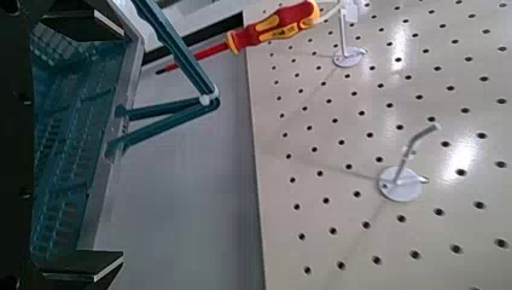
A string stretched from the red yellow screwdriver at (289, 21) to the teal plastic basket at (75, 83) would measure 28.2 centimetres.
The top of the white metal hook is 6.9 centimetres above the tabletop.
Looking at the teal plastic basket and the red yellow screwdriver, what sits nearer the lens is the red yellow screwdriver.
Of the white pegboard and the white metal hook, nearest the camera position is the white metal hook.
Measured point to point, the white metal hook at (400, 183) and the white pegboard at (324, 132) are 9.1 centimetres apart.
